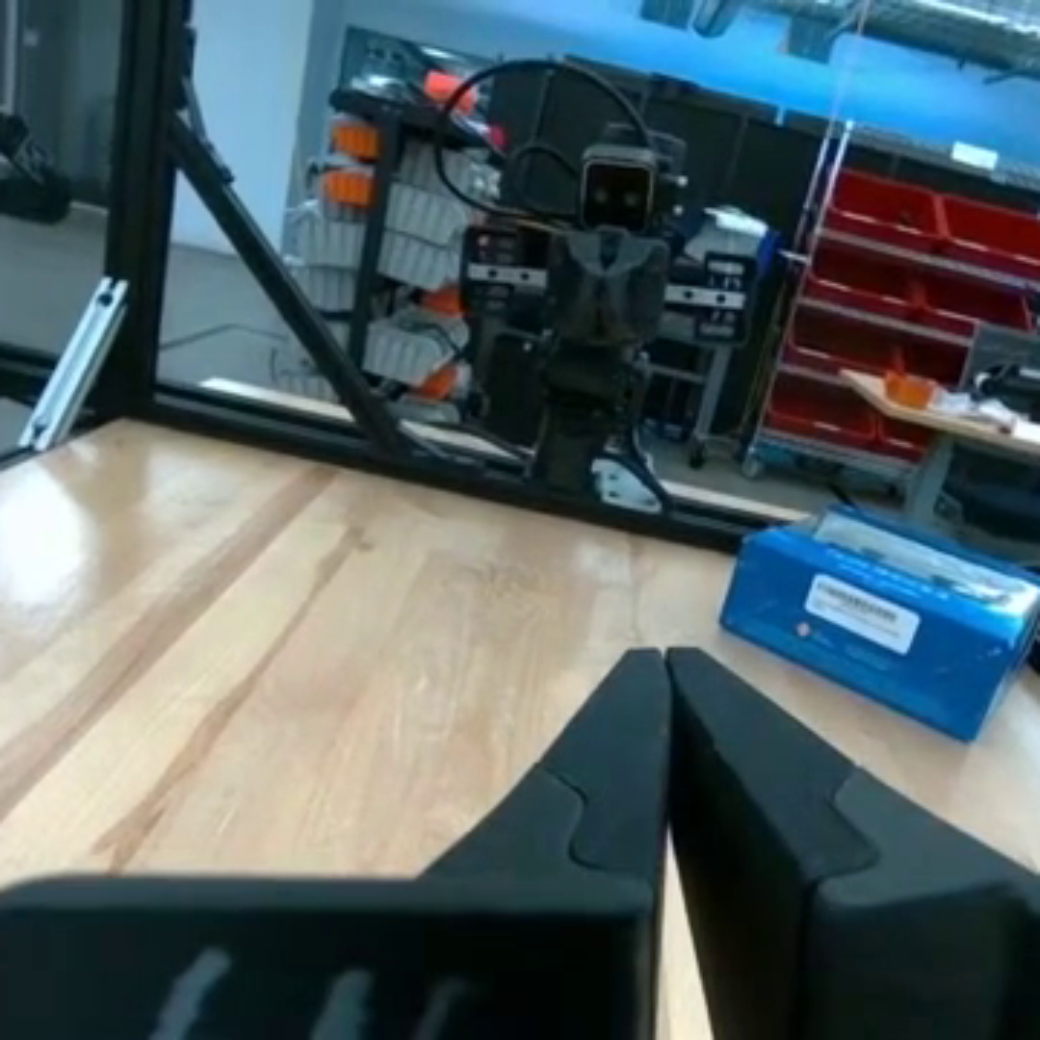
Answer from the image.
Does a 8 cm opening suffice to grasp the blue box at (888, 608) across its width? Format: JSON
Answer:
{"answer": false}
From where this photo was taken, how far away is the blue box at (888, 608), in centimeters? Format: JSON
Answer:
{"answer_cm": 54.0}
